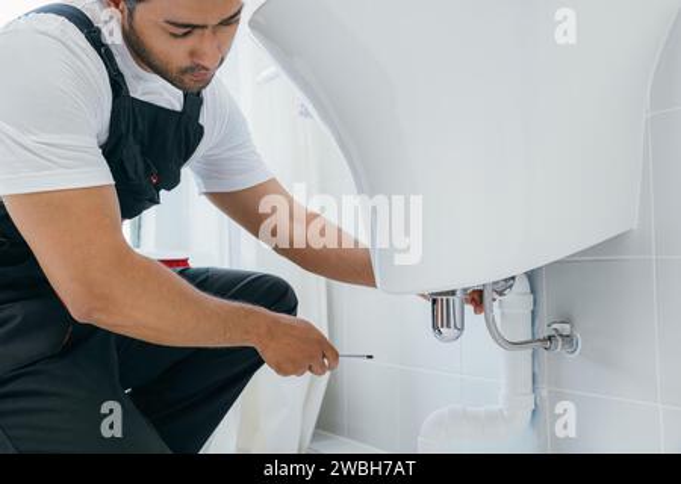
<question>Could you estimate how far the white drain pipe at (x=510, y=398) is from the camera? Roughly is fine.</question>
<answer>1.9 meters</answer>
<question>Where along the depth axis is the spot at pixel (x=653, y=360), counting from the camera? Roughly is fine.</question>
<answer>1.7 meters</answer>
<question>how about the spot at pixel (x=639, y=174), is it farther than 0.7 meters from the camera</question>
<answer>yes</answer>
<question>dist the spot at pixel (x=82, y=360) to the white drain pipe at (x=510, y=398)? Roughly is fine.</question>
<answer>0.7 meters</answer>
